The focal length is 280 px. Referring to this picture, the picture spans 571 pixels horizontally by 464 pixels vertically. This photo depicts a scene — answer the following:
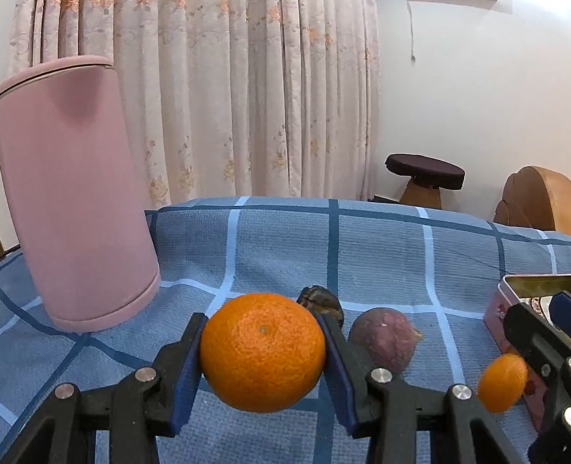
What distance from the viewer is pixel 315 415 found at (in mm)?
149

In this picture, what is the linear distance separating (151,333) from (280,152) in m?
1.185

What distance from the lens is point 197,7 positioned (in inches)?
32.01

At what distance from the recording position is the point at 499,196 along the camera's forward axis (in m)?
1.932

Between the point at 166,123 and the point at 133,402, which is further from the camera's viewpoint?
the point at 166,123

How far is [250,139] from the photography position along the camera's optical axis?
125.0 centimetres

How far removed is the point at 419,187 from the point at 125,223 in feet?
6.648

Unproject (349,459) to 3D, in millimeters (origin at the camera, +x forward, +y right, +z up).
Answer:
(120, 40, -128)

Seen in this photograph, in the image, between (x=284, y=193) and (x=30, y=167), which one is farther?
(x=284, y=193)

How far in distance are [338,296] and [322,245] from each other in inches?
2.15

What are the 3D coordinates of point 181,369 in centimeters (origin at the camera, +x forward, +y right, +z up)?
(7.4, -3.1, -4.1)

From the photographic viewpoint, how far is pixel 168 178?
957 mm

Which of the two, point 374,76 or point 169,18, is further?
point 374,76

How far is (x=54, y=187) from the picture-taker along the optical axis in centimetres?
15.2

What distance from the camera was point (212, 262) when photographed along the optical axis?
0.953 ft

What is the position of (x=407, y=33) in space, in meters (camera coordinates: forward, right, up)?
(1.838, 1.093, 1.719)

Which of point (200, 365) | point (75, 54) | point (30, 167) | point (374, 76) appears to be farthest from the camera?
point (374, 76)

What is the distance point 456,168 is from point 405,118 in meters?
0.683

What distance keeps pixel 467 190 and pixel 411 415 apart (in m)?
2.636

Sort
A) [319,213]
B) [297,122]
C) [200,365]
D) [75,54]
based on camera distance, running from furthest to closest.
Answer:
[297,122], [75,54], [319,213], [200,365]

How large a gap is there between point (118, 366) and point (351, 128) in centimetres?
209.0

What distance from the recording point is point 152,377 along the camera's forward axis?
6.7cm

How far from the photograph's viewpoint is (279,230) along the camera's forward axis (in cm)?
28.9
